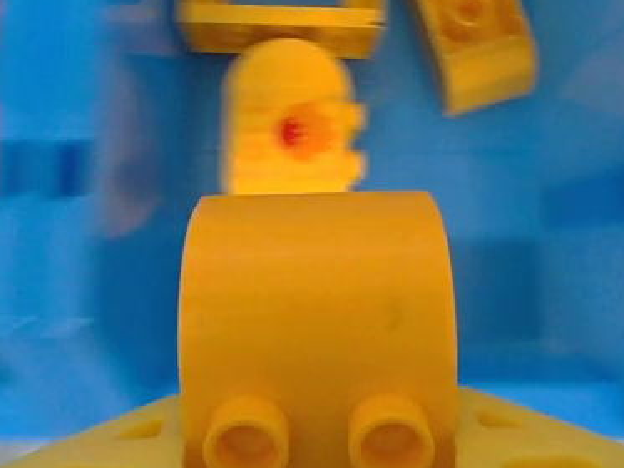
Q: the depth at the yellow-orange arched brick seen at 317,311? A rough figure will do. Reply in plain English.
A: Close to 7 centimeters.
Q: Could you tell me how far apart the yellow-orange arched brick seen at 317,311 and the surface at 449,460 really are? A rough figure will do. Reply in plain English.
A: Approximately 2 centimeters.
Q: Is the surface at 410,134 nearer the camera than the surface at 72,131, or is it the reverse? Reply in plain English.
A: The surface at 72,131, it seems.
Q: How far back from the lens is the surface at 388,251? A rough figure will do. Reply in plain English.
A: The surface at 388,251 sits about 7 centimeters away.
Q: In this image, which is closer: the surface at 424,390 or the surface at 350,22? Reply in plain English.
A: That's the surface at 424,390.
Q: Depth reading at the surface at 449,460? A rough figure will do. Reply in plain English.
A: 7 centimeters from the camera.
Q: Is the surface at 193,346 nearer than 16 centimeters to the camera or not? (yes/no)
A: yes
